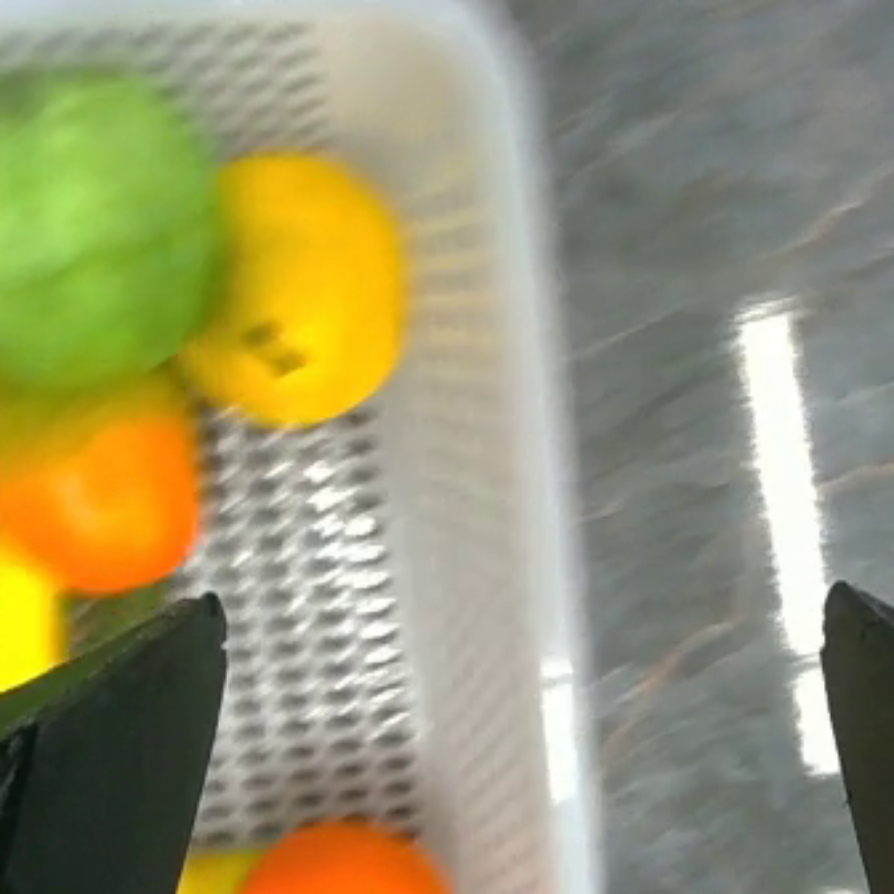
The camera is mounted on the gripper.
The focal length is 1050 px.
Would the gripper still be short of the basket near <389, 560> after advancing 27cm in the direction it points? No
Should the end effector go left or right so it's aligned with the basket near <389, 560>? left
